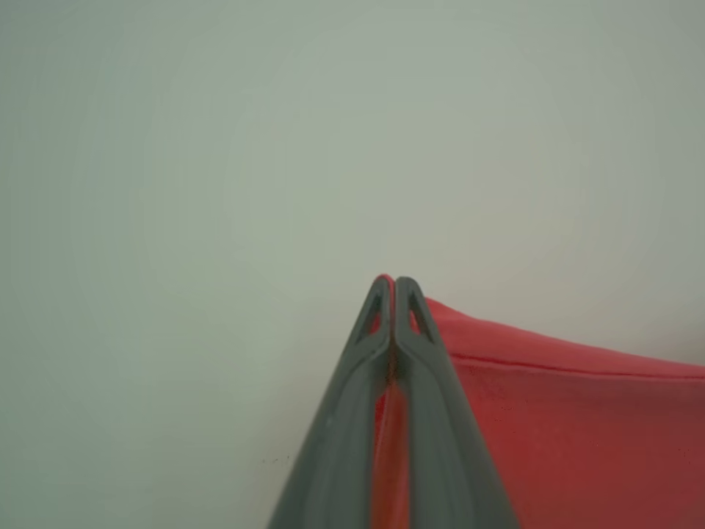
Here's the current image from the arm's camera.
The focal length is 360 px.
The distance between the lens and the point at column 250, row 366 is 29.5 centimetres.
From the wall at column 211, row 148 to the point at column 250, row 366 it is 17.5 centimetres.
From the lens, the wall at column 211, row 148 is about 28.2 centimetres away.
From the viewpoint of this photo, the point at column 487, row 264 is 31.3 centimetres away.
